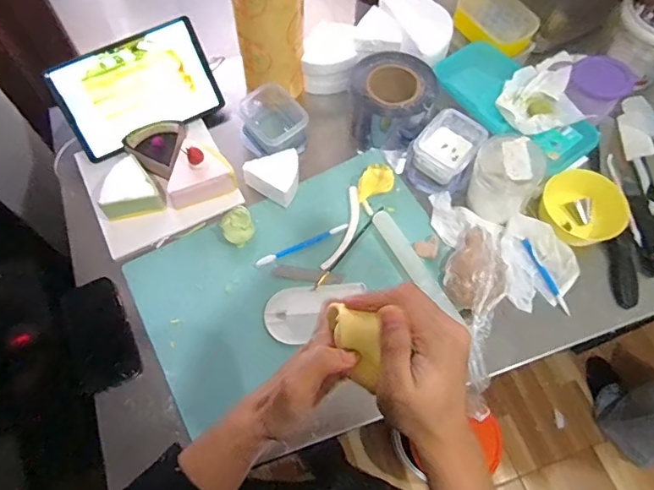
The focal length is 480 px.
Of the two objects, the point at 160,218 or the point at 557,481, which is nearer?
the point at 160,218

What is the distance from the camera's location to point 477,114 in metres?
0.751

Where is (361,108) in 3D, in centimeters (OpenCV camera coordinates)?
(5.4, -21.6, 76.0)

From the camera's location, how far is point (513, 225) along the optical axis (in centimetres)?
69.5

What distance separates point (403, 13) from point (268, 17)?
26.6 cm

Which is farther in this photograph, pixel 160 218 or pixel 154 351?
pixel 160 218

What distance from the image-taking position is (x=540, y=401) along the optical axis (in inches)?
52.96

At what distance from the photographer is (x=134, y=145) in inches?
27.67

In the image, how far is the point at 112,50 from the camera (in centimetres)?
71.0

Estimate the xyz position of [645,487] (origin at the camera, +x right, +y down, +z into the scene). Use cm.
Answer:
(83.1, 63.6, 130.4)

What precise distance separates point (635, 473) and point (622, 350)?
340 mm

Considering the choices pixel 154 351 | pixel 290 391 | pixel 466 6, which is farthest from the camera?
pixel 466 6

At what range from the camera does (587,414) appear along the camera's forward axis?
4.180 ft

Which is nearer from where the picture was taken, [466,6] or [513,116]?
[513,116]

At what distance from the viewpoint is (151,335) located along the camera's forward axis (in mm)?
640

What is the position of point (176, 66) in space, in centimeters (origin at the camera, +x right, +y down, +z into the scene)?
(-24.0, -28.4, 74.8)

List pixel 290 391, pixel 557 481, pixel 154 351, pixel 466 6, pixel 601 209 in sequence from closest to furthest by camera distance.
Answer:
1. pixel 290 391
2. pixel 154 351
3. pixel 601 209
4. pixel 466 6
5. pixel 557 481

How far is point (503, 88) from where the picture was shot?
74.5cm

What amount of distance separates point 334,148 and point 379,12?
9.20 inches

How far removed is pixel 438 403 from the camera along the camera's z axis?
31.3 cm

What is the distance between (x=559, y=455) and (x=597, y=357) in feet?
0.917

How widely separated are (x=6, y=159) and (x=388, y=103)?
0.691 m

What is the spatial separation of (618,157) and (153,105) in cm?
74.9
